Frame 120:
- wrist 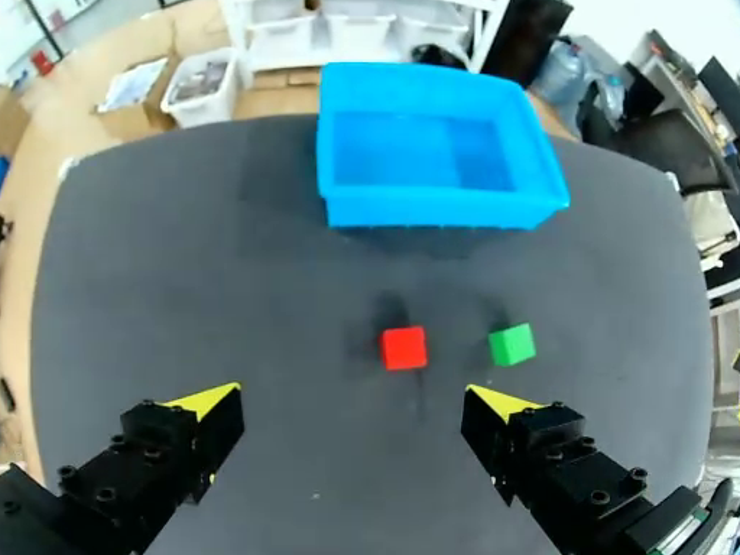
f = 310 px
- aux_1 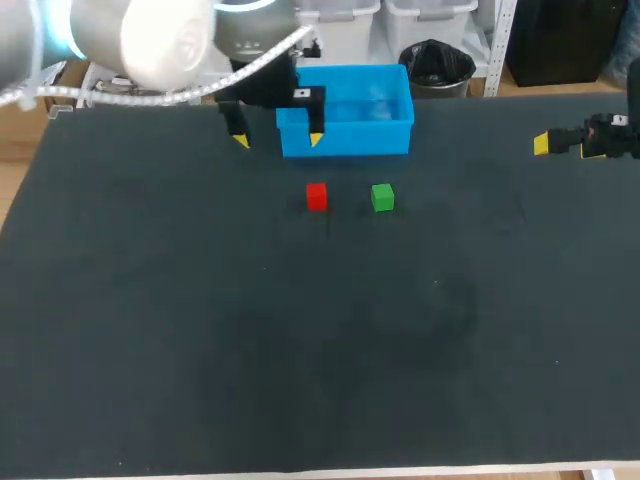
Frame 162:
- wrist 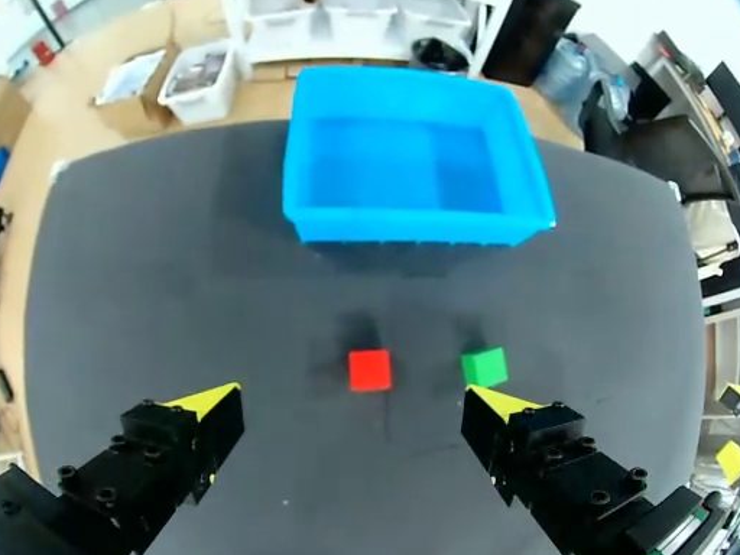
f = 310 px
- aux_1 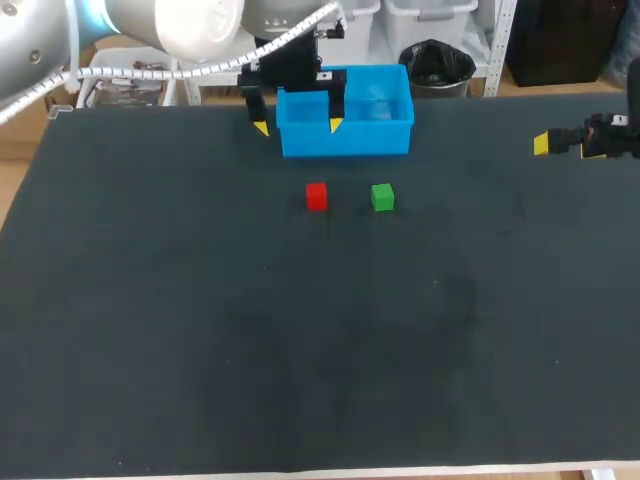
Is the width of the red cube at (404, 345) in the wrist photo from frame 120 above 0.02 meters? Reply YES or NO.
YES
